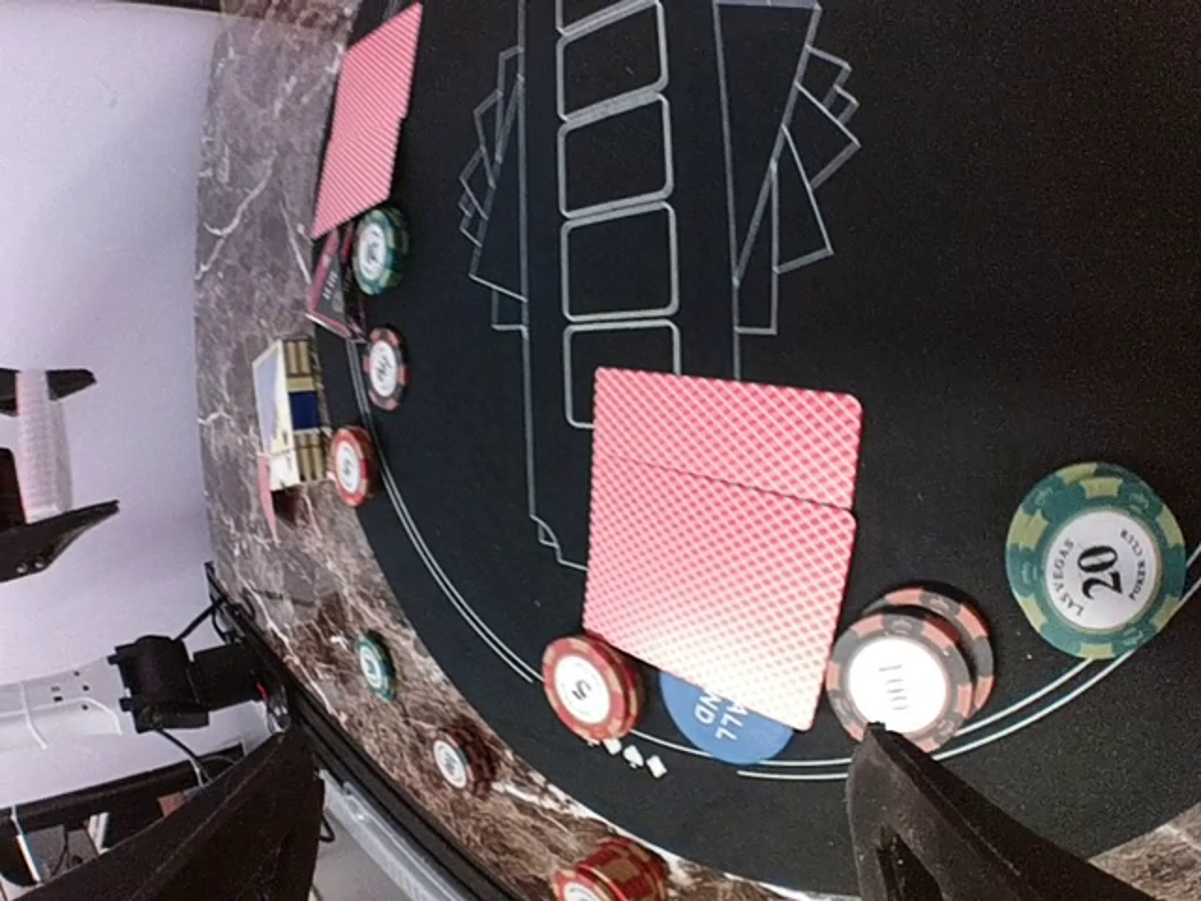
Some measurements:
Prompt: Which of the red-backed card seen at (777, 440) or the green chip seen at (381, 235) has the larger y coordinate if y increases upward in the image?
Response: The green chip

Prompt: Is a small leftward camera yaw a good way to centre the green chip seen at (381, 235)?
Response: Yes

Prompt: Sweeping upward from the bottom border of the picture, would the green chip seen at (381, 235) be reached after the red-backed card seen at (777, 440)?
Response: Yes

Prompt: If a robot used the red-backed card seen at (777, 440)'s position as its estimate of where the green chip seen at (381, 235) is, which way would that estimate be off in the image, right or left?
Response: Right

